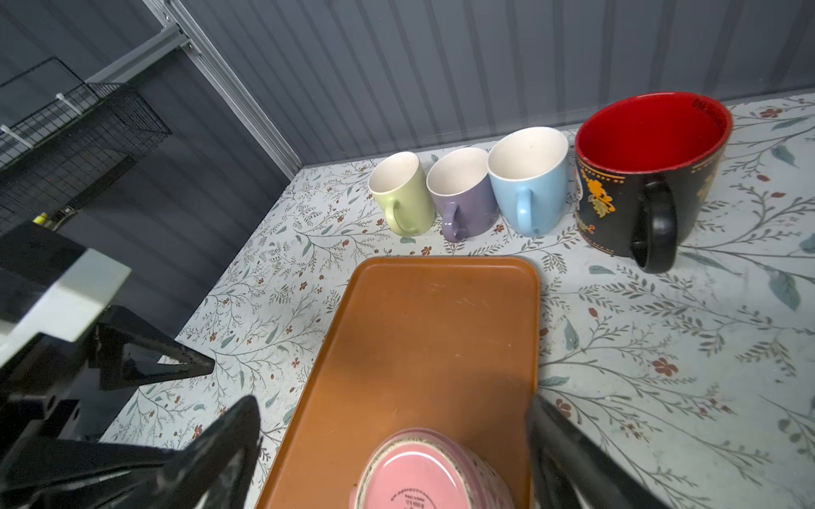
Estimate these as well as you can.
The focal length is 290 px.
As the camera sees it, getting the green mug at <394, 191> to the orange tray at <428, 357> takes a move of 1.5 inches to the right, 7.5 inches down and 2.0 inches back.
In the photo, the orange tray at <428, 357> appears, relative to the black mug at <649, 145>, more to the left.
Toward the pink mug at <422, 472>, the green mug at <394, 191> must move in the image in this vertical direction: down.
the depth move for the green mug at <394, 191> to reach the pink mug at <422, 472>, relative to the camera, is closer
